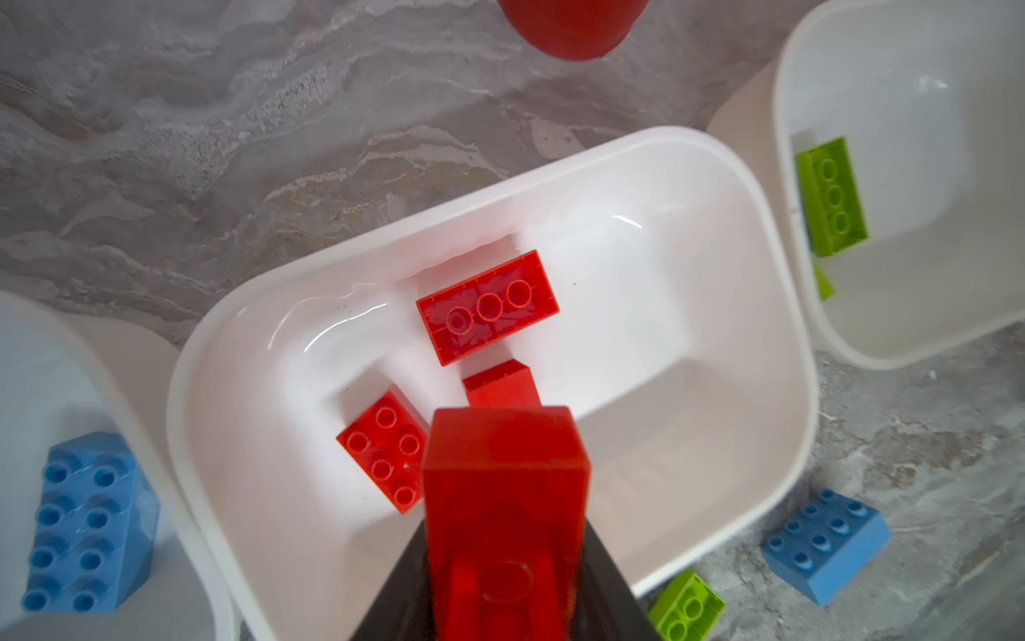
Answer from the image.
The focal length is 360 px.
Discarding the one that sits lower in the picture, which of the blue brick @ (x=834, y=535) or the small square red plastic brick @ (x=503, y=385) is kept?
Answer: the small square red plastic brick
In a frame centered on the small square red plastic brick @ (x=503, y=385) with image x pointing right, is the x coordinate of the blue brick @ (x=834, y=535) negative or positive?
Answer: positive
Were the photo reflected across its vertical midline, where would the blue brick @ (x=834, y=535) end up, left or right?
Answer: left
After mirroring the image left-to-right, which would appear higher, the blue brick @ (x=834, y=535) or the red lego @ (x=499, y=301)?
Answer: the red lego
